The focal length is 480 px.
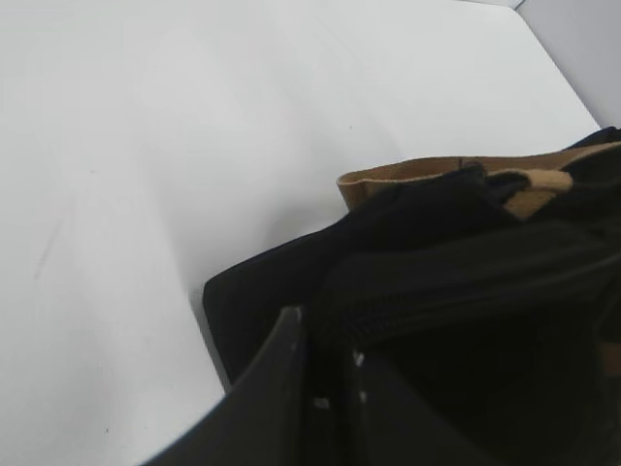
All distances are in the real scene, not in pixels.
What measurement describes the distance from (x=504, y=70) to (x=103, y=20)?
1.732ft

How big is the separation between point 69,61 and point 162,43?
0.075 metres

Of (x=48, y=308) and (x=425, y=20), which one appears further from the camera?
(x=425, y=20)

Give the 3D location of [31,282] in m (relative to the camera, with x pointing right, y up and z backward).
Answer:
(-0.139, -0.032, -0.240)

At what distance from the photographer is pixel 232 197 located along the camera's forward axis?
0.329m

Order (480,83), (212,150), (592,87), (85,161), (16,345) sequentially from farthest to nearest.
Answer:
(592,87), (480,83), (212,150), (85,161), (16,345)

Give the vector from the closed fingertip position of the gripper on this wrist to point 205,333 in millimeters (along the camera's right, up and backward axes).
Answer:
(-62, -35, -153)

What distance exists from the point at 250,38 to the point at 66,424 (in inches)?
13.17

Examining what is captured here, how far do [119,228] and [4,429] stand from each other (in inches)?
4.43

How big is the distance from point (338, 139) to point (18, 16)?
24.8 cm

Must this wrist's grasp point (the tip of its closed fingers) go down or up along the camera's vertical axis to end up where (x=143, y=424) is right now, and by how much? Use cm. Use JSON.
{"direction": "down", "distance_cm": 6.9}

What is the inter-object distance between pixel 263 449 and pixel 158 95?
0.319m

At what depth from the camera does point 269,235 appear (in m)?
0.330

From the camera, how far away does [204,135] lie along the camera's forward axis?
345 millimetres

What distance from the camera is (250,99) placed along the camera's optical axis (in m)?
0.390

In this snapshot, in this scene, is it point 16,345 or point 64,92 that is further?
point 64,92

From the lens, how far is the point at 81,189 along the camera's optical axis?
27.7cm

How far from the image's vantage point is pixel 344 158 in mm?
411

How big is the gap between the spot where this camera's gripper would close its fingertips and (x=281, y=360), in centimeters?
3.1

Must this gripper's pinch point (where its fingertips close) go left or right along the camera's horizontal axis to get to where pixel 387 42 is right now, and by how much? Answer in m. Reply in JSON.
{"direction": "right", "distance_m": 0.086}

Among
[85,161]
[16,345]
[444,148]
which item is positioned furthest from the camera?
[444,148]

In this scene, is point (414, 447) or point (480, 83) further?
point (480, 83)

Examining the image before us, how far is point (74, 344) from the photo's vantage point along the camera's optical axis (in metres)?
0.236

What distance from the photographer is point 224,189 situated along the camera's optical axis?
32.9 centimetres

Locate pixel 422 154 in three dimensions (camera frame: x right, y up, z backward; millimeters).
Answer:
(110, 61, -471)

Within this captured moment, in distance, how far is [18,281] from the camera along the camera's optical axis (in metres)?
0.238

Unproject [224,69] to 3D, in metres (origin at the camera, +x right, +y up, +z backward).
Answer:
(-0.070, 0.121, -0.391)
